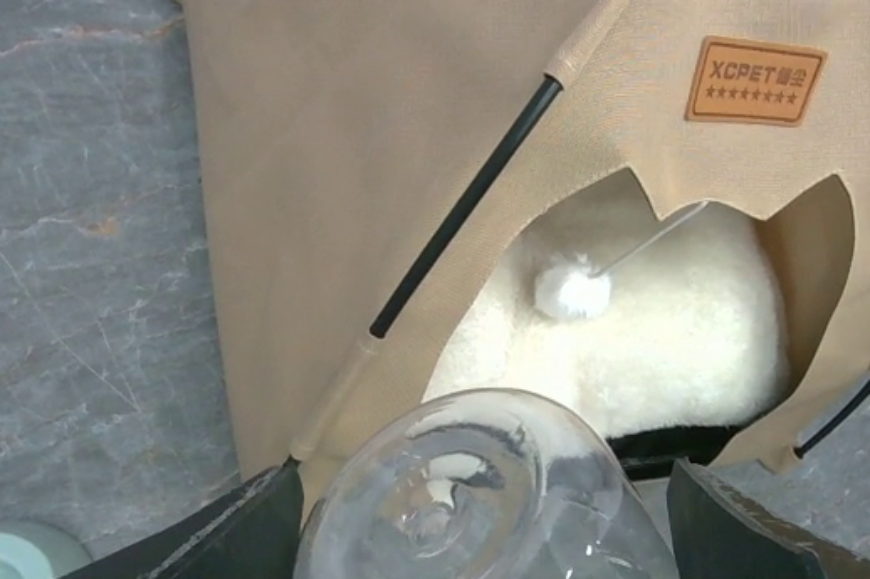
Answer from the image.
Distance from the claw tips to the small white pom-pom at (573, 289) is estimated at 254 mm.
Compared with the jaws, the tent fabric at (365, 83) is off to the left.
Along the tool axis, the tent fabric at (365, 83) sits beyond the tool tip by 228 mm.
